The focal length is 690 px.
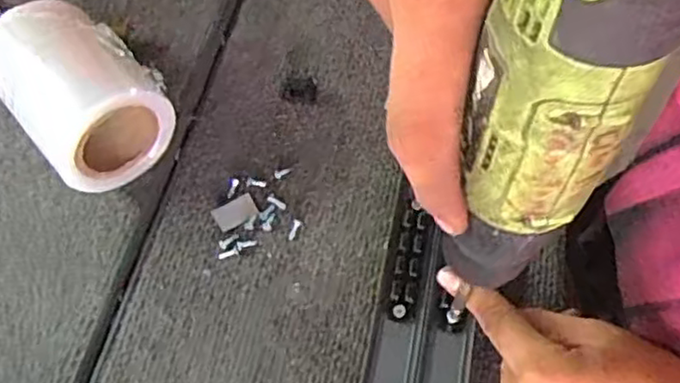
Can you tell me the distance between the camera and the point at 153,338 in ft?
1.307

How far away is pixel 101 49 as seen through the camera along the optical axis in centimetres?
41.9

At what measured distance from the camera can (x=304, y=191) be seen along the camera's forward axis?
1.461 feet

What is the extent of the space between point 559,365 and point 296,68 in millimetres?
284

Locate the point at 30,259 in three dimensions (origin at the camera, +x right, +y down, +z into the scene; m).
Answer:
(-0.191, 0.042, 0.425)

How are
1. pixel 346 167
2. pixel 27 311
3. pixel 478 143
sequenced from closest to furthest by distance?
pixel 478 143 → pixel 27 311 → pixel 346 167

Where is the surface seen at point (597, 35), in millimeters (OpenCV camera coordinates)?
(61, -37, 161)

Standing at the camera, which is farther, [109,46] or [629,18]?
[109,46]

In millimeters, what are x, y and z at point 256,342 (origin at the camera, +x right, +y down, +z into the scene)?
(-48, 87, 398)

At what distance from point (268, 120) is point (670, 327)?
277 mm

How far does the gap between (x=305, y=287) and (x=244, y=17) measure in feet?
0.723

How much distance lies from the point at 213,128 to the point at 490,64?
0.304 metres

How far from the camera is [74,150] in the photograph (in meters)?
0.398

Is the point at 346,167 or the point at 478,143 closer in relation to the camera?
the point at 478,143

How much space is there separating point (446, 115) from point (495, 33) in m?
0.032

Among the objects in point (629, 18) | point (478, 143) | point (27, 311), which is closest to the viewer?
point (629, 18)

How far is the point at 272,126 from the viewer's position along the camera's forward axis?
46.9 centimetres

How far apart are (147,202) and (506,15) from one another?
31.5 cm

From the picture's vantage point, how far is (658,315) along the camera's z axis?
33.7 cm

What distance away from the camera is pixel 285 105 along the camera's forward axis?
1.574 ft

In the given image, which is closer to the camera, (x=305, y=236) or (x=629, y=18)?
(x=629, y=18)

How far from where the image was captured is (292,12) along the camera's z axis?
520 millimetres

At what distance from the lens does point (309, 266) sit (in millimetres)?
422
